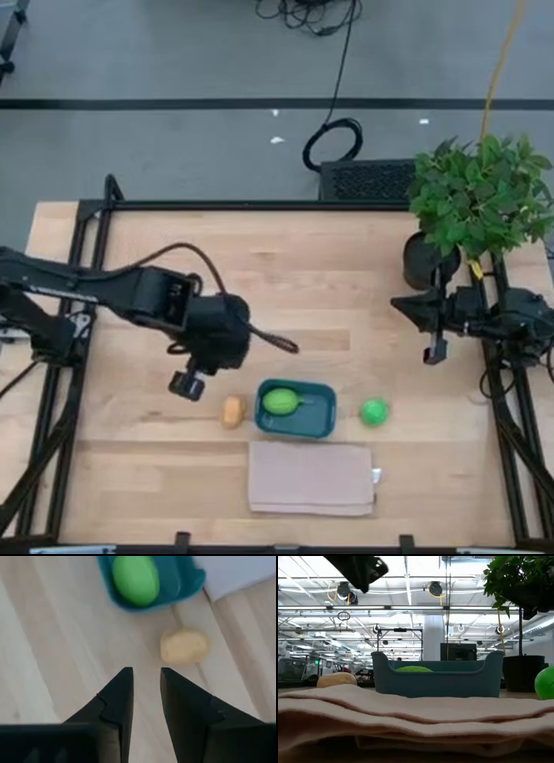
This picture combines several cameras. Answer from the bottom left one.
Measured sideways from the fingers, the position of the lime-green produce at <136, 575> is one millimetre left.
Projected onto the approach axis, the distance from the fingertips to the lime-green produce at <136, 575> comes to one hundred sixty-one millimetres.
